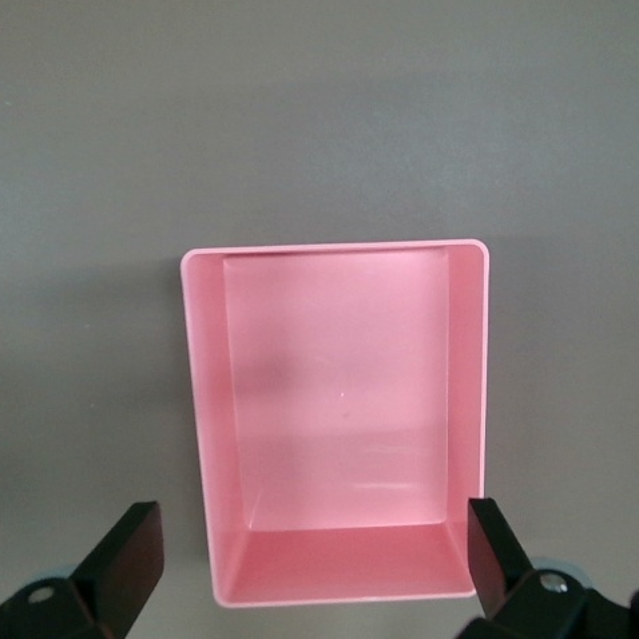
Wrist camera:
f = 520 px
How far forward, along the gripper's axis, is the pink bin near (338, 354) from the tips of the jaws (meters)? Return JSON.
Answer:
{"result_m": 0.356}
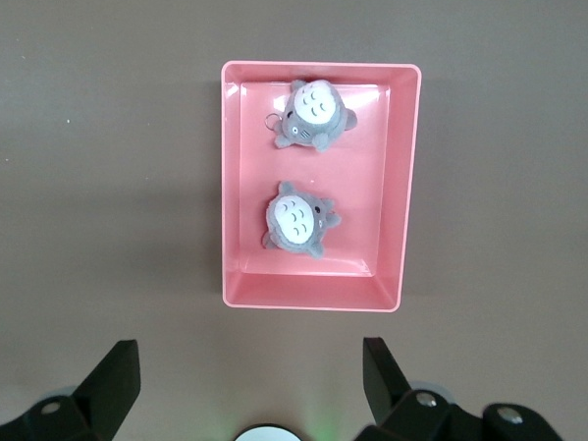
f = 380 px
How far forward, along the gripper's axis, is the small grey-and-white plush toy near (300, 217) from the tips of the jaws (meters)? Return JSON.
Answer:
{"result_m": 0.363}
